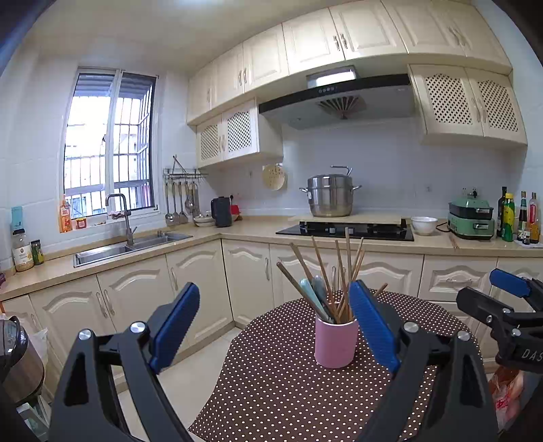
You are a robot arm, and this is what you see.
- the surface at (439, 178) z distance from camera (m): 1.0
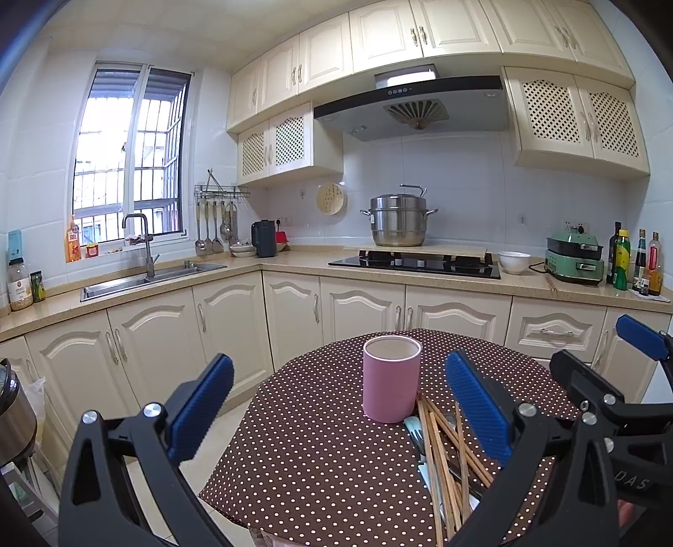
- the surface at (457, 118) z distance from camera (m): 1.0
